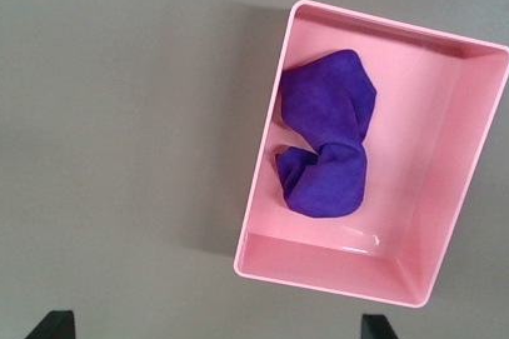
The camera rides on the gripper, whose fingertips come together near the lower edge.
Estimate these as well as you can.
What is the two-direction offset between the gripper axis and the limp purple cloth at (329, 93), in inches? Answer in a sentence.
You'd move 3.9 inches right and 3.0 inches up.
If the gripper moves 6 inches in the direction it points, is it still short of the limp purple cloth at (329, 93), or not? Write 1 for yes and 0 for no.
1
